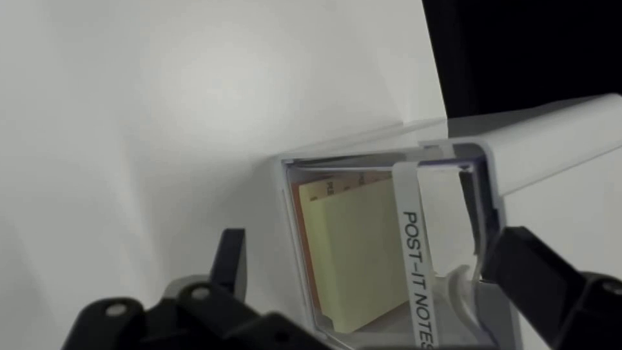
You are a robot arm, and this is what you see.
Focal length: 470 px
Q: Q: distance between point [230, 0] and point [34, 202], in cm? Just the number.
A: 14.0
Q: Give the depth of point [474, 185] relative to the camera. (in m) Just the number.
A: 0.150
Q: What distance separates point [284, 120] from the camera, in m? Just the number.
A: 0.272
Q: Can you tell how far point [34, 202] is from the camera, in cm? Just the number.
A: 19.3
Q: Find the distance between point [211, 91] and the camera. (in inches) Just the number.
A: 9.6
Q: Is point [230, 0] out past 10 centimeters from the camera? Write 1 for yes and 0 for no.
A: 1
